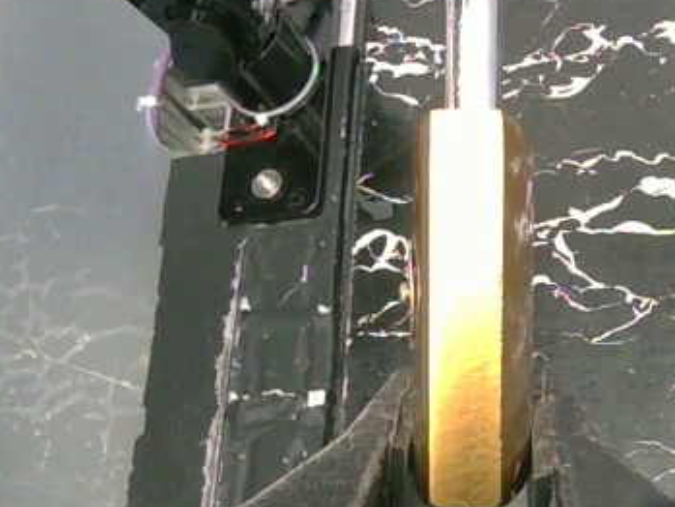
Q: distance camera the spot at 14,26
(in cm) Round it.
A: 73 centimetres.
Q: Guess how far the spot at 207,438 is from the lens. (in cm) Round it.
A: 51 centimetres.
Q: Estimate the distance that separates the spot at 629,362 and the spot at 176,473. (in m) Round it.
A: 0.27 metres.
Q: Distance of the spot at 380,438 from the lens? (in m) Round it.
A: 0.11 metres.
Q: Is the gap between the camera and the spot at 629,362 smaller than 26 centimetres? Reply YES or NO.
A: NO.
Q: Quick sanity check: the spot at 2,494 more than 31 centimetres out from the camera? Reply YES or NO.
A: YES.
